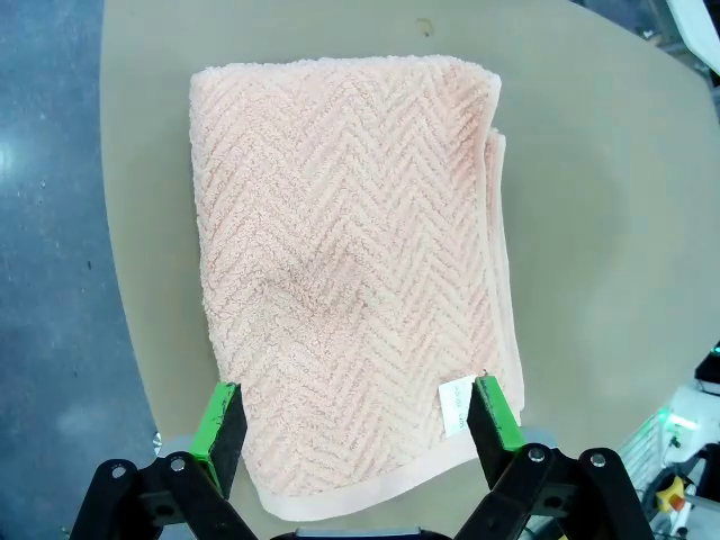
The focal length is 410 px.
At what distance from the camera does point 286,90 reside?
0.663 feet

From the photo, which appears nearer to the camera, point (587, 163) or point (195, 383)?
point (195, 383)

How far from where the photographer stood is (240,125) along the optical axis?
0.646 ft

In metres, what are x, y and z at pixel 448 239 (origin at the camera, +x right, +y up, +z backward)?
(0.054, 0.023, -0.243)

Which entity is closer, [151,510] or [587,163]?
[151,510]

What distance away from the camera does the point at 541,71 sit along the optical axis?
1.197 ft

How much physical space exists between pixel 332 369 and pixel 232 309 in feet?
0.208

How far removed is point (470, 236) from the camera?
0.250 metres

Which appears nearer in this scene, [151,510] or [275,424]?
[151,510]

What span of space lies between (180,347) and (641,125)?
61.8 cm

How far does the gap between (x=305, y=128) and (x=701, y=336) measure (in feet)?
2.554

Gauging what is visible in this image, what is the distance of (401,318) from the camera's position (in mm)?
236

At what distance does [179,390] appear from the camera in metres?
0.235

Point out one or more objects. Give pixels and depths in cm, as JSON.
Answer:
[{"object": "small white tag", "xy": [456, 406], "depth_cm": 25.5}]

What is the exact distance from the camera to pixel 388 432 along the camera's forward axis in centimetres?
23.4

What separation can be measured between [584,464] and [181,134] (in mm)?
265

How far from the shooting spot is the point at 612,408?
1.390ft

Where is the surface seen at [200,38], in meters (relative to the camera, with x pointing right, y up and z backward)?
(-0.109, 0.164, -0.234)
